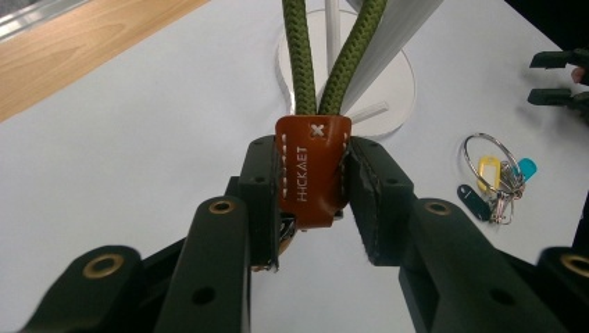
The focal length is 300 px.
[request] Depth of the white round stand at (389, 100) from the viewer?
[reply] about 337 mm
